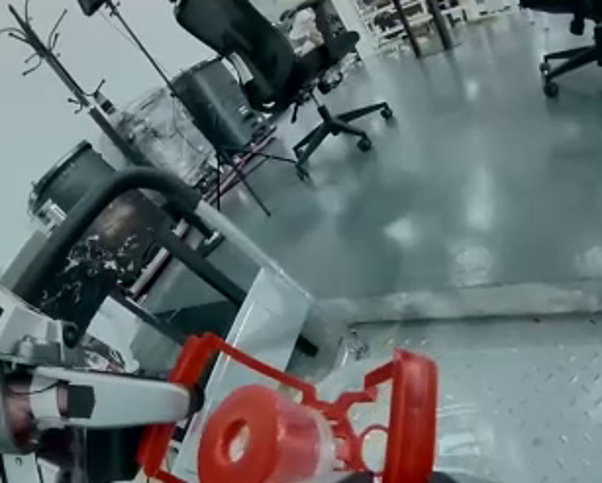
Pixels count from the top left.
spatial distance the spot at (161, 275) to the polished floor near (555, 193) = 84.3 inches.
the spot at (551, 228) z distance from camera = 21.4 inches.
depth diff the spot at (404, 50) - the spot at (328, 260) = 111.7 inches.
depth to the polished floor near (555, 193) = 24.1 inches.
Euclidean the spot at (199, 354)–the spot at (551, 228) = 29.2 inches.
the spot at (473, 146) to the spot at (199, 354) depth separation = 30.5 inches.
